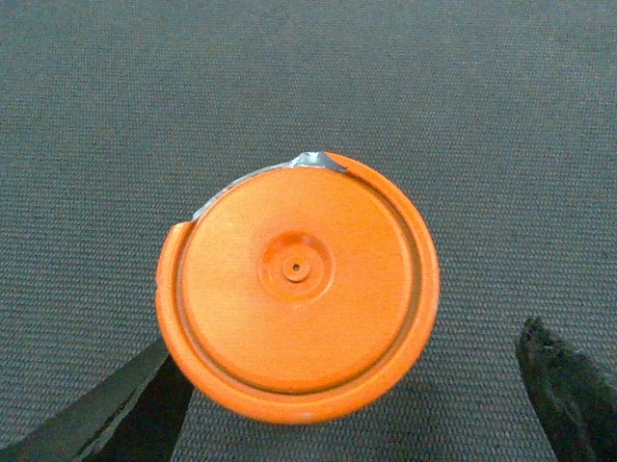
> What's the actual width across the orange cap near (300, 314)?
~5.1 cm.
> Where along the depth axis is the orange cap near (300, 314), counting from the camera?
~6.8 cm.
